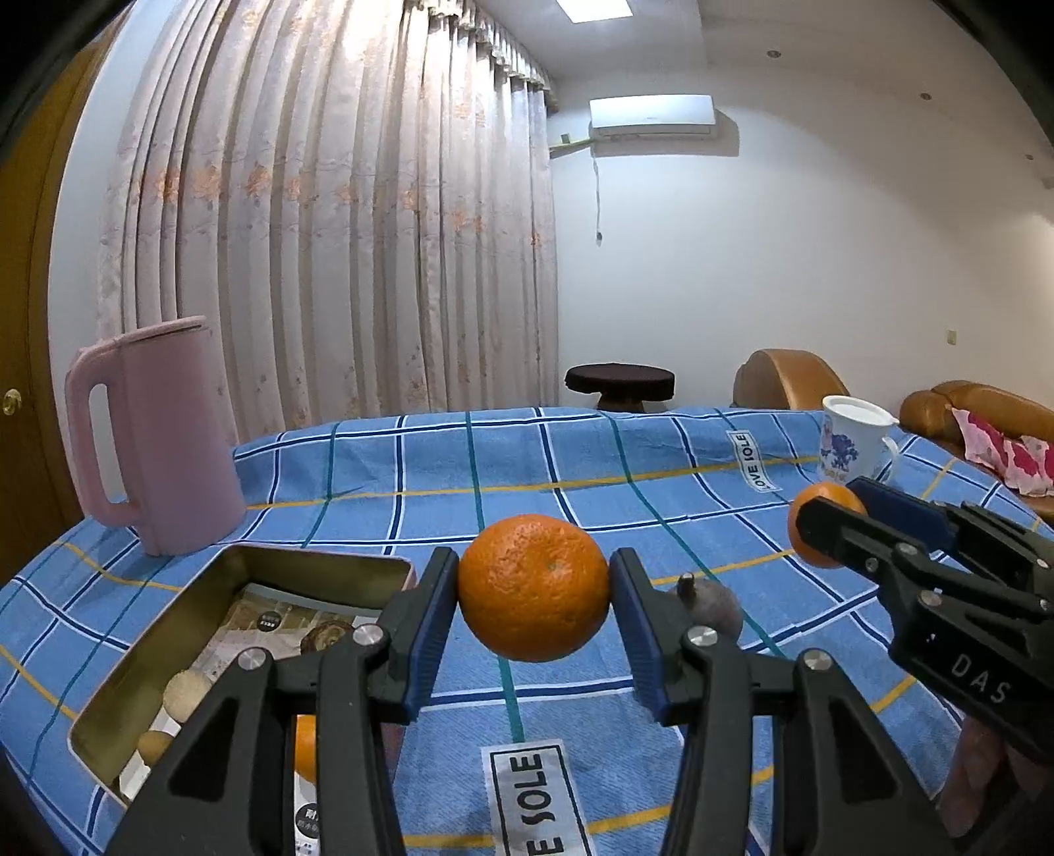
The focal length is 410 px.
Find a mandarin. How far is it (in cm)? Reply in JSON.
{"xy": [532, 577], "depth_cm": 10.4}
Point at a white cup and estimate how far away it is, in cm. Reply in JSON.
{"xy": [854, 429], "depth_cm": 34.0}
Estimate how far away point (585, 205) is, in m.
2.284
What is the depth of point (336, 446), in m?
0.410
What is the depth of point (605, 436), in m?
0.428
